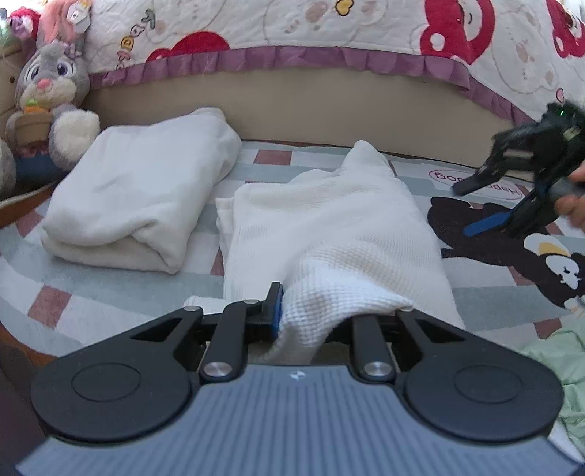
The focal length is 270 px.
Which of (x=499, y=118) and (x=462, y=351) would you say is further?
(x=499, y=118)

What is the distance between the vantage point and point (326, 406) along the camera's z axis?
0.163 feet

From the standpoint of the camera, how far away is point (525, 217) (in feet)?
0.723

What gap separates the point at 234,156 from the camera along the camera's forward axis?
472 millimetres

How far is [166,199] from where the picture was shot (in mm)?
300

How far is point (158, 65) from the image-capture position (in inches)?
17.88

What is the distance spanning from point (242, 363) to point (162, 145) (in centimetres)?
41.0

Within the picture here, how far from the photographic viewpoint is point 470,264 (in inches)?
12.56

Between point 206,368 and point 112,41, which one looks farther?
point 112,41

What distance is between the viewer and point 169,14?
38.3cm

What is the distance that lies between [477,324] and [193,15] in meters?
0.695

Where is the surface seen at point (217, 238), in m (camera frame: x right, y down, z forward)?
(-0.101, 0.007, 0.347)

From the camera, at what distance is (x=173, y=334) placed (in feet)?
0.245

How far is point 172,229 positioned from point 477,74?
0.620 m

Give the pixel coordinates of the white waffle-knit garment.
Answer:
(329,227)

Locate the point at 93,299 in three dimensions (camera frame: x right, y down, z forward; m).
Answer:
(-0.243, 0.079, 0.256)

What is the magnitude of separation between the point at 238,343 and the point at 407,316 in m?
0.059

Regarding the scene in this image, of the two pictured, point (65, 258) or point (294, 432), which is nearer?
point (294, 432)
